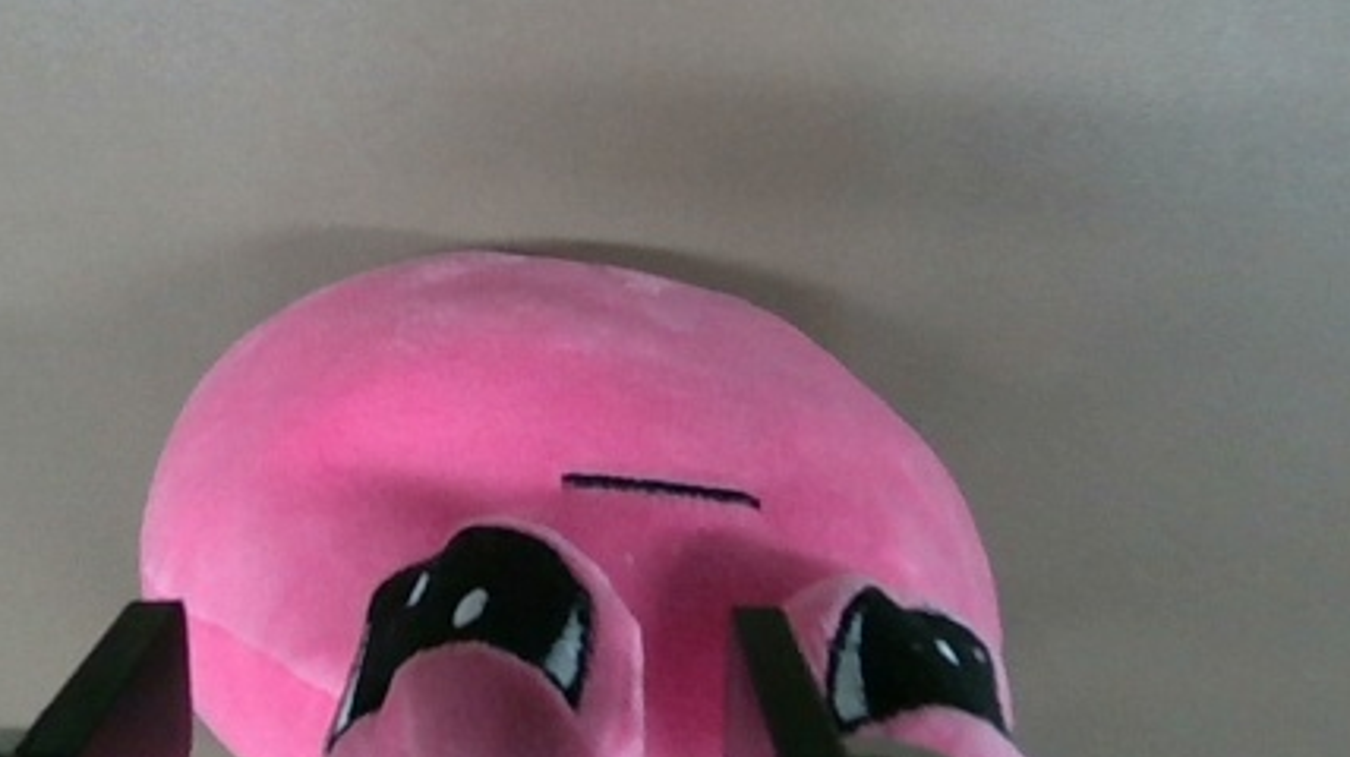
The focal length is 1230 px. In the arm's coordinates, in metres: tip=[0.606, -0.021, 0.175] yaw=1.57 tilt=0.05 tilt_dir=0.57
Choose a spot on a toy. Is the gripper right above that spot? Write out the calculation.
Toy: at (553, 414)
Going straight down, the gripper lands at: (453, 699)
Error right in the picture ≈ 0.016 m
Error up in the picture ≈ 0.024 m
Picture right, in the arm's axes = (cos(yaw), sin(yaw)) = (cos(1.57), sin(1.57)) = (0.001, 1.000)
Picture up, in the arm's axes = (-sin(yaw), cos(yaw)) = (-1.000, 0.001)
Move = error right × picture right + error up × picture up = 0.016 × (0.001, 1.000) + 0.024 × (-1.000, 0.001) = (-0.024, 0.016) m
New position = tip + move = (0.606, -0.021) + (-0.024, 0.016) = (0.582, -0.005) m
Length of the move = √((-0.024)² + 0.016²) = 0.029 m
Lined up (within 0.02 m)? 0.029 ≥ 0.02, so no
